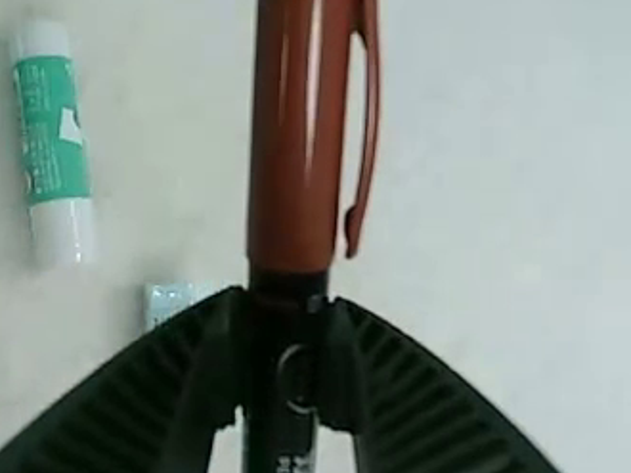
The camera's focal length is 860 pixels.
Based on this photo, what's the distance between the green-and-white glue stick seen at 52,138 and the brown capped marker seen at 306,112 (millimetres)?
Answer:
About 180 mm
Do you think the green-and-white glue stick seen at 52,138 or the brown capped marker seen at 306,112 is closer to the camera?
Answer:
The brown capped marker
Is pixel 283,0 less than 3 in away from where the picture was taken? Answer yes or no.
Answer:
No
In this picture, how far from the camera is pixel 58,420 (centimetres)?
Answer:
About 10.5 cm
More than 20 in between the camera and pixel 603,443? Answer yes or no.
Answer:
No
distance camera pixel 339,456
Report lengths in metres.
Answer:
About 0.312 m
